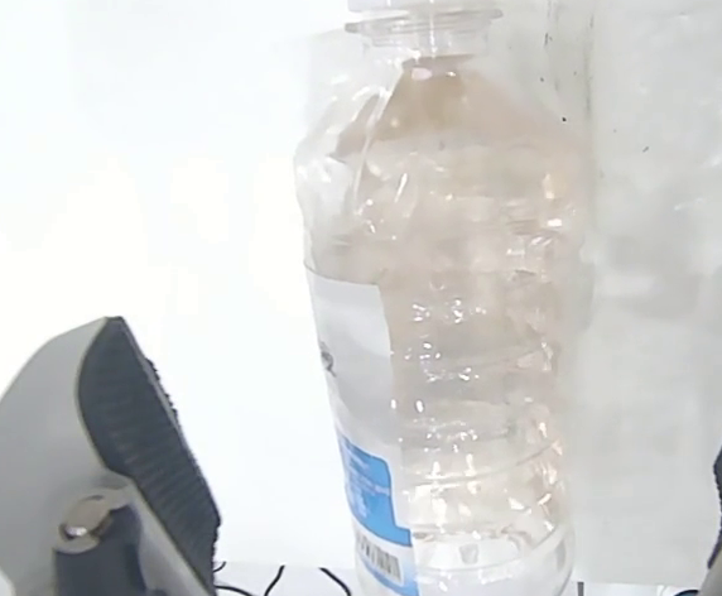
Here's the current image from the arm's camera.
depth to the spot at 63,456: 3.7 inches
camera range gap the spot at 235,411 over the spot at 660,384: 1.7 inches
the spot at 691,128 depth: 5.8 inches
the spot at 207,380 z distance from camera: 8.7 inches
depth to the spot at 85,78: 7.2 inches
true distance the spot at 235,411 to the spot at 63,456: 5.1 inches
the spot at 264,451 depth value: 9.0 inches
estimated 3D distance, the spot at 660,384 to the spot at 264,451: 5.6 inches
